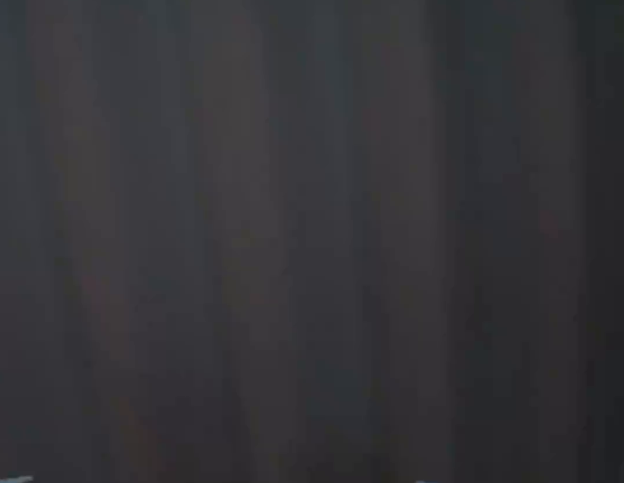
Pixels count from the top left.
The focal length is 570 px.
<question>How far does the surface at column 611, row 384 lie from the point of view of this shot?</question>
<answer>Approximately 87.4 centimetres.</answer>
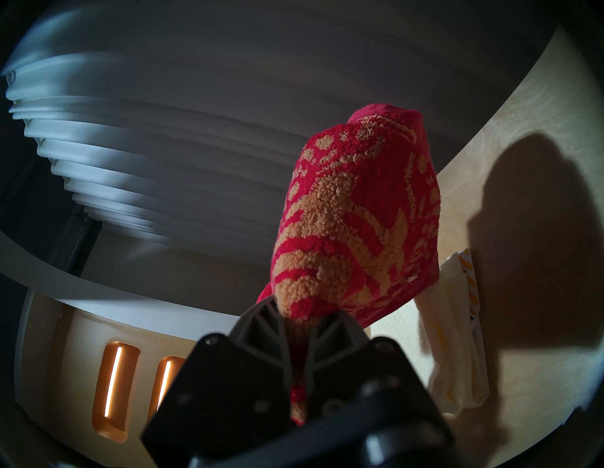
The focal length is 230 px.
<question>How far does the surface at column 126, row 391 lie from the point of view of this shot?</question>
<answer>Approximately 156.4 centimetres.</answer>
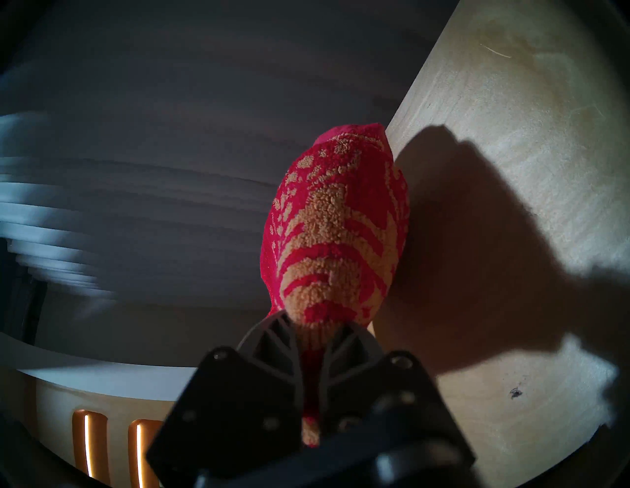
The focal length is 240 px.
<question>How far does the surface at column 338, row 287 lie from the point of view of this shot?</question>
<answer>Approximately 10.5 centimetres.</answer>
